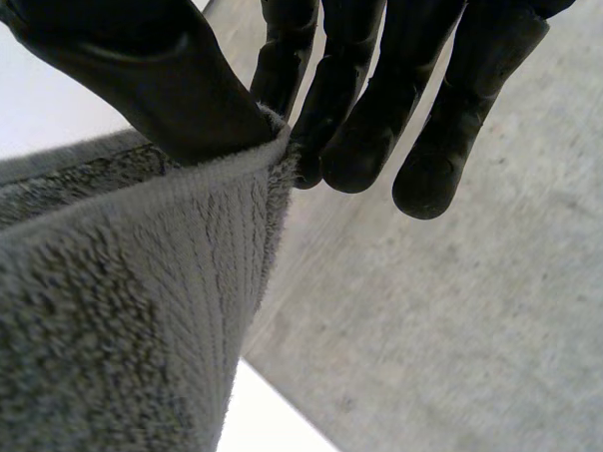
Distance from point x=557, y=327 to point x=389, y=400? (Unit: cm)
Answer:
29.1 cm
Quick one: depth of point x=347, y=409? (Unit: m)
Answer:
0.700 m
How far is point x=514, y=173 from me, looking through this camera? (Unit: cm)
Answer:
66.0 cm
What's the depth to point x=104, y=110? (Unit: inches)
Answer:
34.6 in
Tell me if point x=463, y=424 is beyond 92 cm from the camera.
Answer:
no
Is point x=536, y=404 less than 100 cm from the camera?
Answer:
yes
